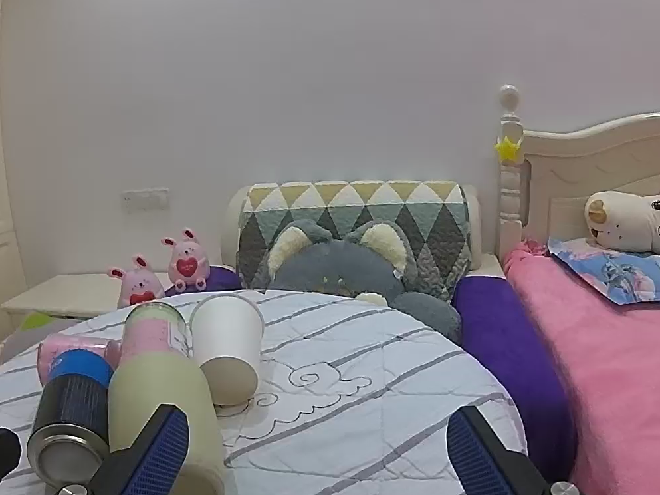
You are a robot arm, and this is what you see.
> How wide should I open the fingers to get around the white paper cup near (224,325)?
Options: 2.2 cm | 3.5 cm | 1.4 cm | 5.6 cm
5.6 cm
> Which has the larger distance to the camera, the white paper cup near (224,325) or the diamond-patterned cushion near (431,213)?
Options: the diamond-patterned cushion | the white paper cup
the diamond-patterned cushion
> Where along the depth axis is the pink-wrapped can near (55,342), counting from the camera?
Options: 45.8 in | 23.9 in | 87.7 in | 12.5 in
12.5 in
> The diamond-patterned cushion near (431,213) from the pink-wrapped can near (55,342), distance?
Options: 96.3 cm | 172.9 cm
96.3 cm
